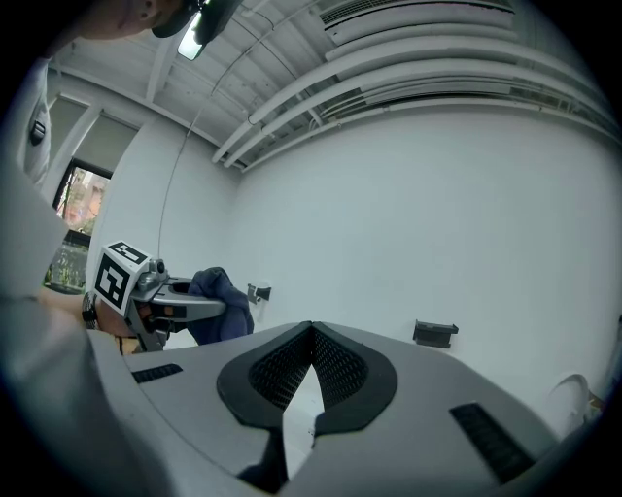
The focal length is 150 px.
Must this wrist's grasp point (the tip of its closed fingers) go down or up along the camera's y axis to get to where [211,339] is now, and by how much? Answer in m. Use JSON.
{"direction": "down", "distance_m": 0.068}

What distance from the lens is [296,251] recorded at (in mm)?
1005

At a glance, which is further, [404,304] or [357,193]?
[357,193]

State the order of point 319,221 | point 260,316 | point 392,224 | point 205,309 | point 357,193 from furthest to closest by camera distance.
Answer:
point 260,316
point 319,221
point 357,193
point 392,224
point 205,309

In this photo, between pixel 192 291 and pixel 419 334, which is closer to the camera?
pixel 192 291

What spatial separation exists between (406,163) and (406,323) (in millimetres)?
877

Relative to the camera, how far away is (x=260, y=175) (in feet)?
5.216

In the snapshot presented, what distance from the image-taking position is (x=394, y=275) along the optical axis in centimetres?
64.7

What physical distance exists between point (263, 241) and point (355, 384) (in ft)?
4.158

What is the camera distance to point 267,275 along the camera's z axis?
110.9cm

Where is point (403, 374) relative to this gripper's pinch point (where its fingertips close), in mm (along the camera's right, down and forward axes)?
(45, -1, -61)

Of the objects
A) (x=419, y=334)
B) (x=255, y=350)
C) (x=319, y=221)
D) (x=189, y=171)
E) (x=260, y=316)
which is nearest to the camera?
(x=255, y=350)

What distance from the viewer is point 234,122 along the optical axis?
1.296m

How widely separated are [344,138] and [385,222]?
84.1 centimetres

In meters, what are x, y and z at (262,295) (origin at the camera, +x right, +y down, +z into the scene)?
(-0.368, 0.328, 1.022)

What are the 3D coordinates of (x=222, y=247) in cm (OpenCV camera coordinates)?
(-116.3, -5.0, 170.5)

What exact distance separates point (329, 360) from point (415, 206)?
0.828 metres

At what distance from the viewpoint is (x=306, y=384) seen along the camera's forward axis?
0.728 m

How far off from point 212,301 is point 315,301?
71.9 cm

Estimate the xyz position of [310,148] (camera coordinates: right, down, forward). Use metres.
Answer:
(-0.025, -0.970, 1.218)

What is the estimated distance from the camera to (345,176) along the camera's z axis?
932 millimetres

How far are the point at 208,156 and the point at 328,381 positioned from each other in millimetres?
2384

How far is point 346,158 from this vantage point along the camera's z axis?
3.157ft

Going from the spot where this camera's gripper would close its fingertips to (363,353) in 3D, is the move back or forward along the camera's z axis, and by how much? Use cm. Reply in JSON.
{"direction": "back", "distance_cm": 4.2}

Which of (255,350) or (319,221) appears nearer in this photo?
(255,350)

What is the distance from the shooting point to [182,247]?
132.6 centimetres

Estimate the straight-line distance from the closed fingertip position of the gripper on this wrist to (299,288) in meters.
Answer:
0.840
